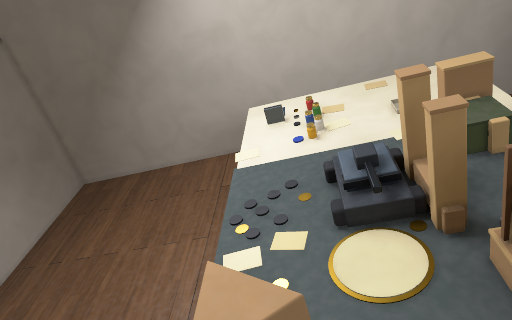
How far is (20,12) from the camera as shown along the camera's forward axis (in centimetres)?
381.8

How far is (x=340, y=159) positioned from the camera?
1914 millimetres

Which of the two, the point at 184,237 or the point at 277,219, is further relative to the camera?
the point at 184,237

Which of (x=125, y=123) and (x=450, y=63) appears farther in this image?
(x=125, y=123)

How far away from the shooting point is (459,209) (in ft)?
4.869

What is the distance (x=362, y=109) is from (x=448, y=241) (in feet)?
4.697

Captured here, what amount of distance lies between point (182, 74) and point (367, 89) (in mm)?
1957

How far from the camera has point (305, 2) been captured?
3.614 meters

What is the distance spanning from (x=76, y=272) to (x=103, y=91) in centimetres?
194.3

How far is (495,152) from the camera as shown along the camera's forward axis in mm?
1910

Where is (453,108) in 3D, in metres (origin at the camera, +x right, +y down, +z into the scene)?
(0.675, -0.176, 1.309)

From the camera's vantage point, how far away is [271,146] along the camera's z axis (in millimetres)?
2646

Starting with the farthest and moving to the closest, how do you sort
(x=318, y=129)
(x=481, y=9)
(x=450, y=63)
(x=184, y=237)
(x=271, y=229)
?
(x=481, y=9) > (x=184, y=237) > (x=318, y=129) > (x=450, y=63) > (x=271, y=229)

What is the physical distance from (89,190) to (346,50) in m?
3.348

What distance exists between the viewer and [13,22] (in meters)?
3.871

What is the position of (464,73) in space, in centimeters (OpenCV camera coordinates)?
(111.8, -46.4, 205.3)

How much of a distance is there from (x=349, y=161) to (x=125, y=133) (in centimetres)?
323.1

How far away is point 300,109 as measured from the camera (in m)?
3.077

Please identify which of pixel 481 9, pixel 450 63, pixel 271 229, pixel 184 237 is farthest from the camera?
pixel 481 9

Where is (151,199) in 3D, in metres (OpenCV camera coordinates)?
(-1.095, 0.414, 4.014)

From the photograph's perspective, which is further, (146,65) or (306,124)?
(146,65)

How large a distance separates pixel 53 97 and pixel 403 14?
3758mm

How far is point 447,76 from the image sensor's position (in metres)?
2.066
